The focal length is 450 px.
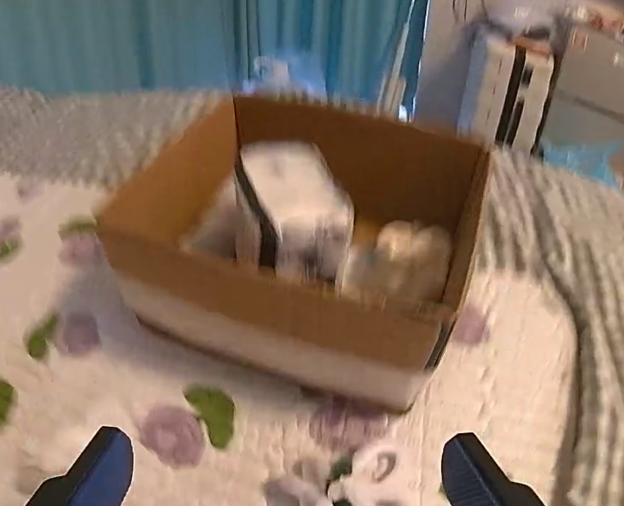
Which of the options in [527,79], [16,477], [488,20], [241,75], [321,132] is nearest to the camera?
[16,477]

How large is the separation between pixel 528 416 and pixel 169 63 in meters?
1.79

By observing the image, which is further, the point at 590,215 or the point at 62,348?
the point at 590,215

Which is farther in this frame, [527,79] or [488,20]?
[488,20]

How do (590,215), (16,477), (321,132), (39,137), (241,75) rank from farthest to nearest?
(241,75), (39,137), (590,215), (321,132), (16,477)

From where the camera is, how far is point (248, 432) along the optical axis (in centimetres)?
27.0

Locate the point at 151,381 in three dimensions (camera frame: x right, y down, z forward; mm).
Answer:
(-113, 89, 292)

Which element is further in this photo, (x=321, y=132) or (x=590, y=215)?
(x=590, y=215)

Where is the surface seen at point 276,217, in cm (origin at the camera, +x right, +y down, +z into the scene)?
(-1.8, -1.8, 22.8)

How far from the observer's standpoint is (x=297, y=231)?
0.743 ft

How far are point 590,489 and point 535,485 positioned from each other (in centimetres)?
4.1

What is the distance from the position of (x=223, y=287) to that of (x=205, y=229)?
4.48 inches

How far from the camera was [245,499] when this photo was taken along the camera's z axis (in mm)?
237

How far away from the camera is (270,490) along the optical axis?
243 mm

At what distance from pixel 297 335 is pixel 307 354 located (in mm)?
17

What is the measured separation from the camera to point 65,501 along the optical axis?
2.76 inches

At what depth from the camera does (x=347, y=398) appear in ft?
0.91

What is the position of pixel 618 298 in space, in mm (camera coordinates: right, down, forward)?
(288, 32, 349)

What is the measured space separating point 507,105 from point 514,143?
0.499ft

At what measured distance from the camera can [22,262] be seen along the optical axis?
0.37 meters

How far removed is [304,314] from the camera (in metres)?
0.23

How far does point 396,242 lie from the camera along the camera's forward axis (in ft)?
1.02

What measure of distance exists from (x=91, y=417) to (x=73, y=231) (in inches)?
8.09
